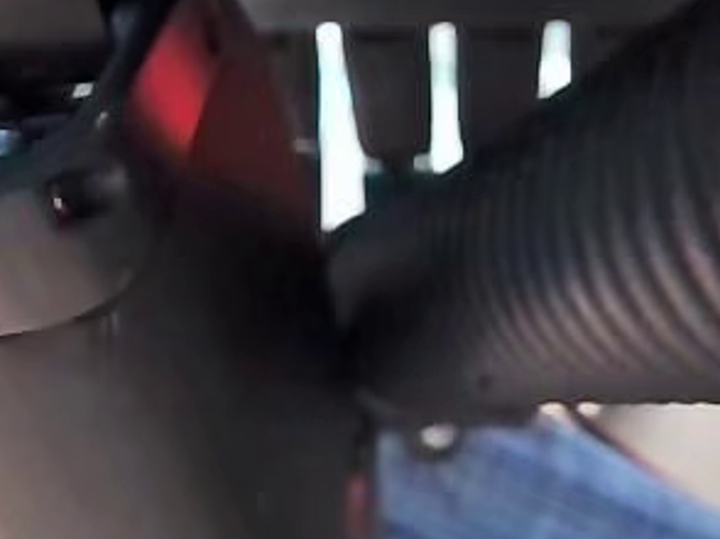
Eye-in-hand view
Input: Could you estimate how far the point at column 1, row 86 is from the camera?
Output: 5.9 cm from the camera.
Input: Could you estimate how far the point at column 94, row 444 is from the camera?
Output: 6.4 cm from the camera.
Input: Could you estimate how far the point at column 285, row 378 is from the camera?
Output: 7.3 cm from the camera.
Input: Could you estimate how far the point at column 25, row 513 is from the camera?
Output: 7.1 cm from the camera.
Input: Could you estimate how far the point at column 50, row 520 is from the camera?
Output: 7.1 cm from the camera.
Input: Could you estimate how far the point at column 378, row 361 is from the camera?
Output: 8.5 cm from the camera.
